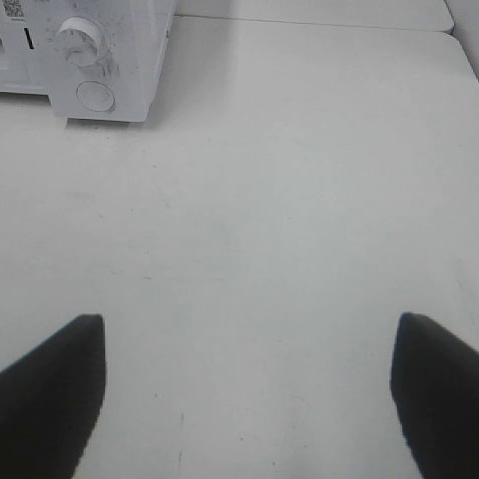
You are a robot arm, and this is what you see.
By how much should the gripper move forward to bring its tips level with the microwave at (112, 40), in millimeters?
367 mm or so.
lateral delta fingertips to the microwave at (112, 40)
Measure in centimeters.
11.4 cm left, more or less.
